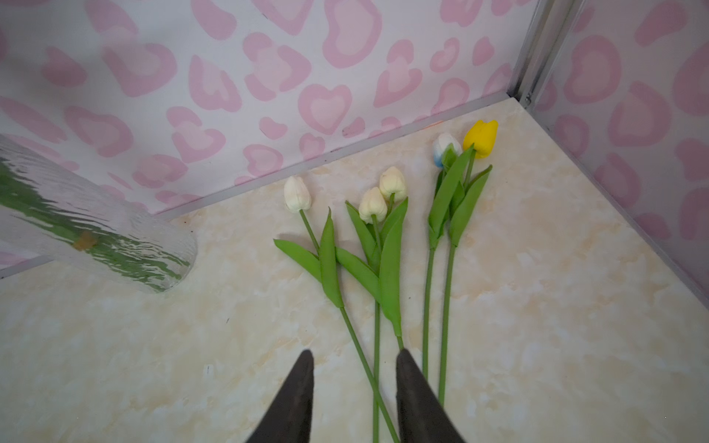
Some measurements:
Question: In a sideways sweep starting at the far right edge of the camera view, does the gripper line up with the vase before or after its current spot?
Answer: After.

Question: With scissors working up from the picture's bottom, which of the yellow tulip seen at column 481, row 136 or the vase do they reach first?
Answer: The vase.

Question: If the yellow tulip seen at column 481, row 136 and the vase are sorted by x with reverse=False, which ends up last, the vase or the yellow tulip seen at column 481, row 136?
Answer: The yellow tulip.

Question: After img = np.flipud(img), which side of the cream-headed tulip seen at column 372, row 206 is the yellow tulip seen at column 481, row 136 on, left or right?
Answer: Right.

